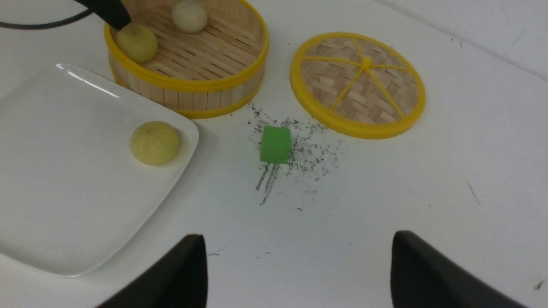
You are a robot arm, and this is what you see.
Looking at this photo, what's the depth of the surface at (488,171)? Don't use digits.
fifty-seven centimetres
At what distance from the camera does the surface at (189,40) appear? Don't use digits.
fifty-eight centimetres
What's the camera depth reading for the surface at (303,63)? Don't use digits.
sixty-one centimetres
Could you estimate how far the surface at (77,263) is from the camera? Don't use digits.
forty centimetres
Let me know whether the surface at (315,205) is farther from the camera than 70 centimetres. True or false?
false
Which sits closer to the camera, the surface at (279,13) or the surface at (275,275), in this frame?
the surface at (275,275)
